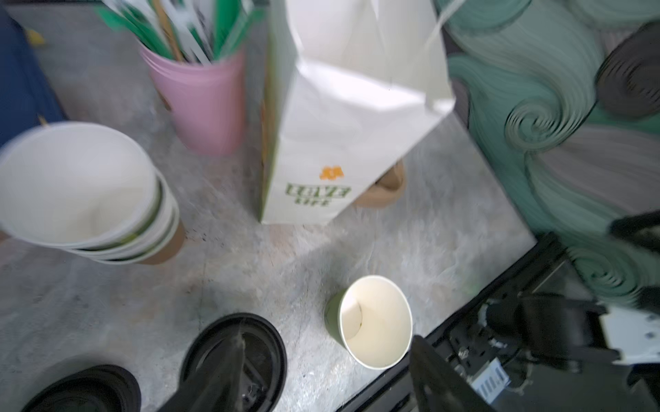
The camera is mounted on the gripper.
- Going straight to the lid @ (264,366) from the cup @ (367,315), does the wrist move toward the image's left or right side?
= left
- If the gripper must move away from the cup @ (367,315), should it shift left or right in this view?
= left
